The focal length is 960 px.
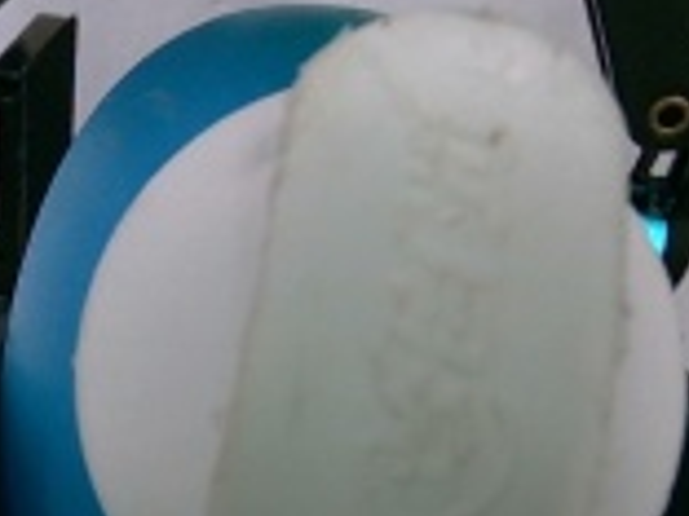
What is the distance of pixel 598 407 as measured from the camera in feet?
0.206

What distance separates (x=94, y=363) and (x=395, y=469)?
23mm

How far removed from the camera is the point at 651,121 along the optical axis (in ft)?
0.478

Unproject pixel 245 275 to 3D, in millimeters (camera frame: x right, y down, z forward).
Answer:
(-7, 1, 64)

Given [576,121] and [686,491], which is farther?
[686,491]

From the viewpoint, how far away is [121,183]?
0.265ft

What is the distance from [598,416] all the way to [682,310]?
0.833 ft

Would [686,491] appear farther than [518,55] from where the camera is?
Yes

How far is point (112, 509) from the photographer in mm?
65

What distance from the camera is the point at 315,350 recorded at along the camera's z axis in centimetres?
6.0

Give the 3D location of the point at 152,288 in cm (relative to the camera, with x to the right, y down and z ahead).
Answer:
(-1.4, 0.2, 6.6)

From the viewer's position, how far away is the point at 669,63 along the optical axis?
140mm

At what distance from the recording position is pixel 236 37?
8.8 centimetres

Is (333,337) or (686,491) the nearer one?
(333,337)

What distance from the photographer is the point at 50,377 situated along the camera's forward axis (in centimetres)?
7.9

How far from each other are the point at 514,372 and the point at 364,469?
1.1cm

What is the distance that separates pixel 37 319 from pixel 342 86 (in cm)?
3.8

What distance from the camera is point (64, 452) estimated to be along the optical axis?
7.7 cm

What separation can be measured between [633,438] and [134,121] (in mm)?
48

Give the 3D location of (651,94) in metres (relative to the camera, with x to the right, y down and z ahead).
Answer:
(0.042, -0.022, 0.144)
